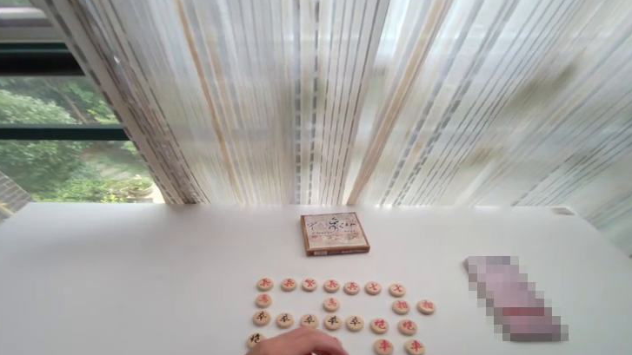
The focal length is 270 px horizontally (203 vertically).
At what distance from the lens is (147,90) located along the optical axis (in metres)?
0.40

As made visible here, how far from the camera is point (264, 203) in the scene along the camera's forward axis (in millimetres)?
609

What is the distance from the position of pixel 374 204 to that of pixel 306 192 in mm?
160

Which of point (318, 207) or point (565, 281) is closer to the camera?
point (565, 281)

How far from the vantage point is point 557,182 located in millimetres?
609

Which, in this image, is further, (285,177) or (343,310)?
(285,177)

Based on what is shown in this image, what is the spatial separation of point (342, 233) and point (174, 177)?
1.186 feet

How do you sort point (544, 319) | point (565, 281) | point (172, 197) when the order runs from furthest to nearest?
point (172, 197) → point (565, 281) → point (544, 319)

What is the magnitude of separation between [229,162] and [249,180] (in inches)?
2.82

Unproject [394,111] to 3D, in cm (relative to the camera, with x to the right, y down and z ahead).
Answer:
(11.1, -12.0, 43.9)

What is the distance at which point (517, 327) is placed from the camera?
358 millimetres

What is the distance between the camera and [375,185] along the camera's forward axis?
583 mm

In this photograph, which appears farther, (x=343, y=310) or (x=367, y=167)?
(x=367, y=167)

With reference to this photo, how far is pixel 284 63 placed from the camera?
40.7 centimetres

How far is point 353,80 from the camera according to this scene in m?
0.41

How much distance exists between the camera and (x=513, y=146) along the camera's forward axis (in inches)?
19.96

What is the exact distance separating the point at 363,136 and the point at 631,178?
50.4 centimetres

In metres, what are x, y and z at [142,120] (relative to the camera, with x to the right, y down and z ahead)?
(-0.267, -0.112, 0.432)

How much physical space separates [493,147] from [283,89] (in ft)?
1.28

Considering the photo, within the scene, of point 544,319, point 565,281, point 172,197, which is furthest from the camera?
point 172,197

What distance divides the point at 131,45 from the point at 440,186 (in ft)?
1.89

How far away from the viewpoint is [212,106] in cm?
41.6

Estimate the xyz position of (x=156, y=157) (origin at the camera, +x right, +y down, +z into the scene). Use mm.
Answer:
(-292, -46, 495)
